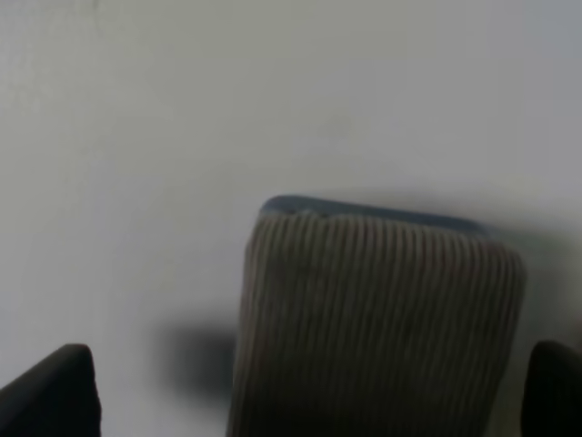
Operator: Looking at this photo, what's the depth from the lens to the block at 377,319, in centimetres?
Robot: 10.9cm
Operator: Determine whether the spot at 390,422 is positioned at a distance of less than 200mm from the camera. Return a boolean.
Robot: true
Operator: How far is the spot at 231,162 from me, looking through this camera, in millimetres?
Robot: 125mm
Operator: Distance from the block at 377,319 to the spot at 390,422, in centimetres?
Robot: 2.3cm
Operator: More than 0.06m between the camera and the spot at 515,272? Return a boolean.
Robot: true
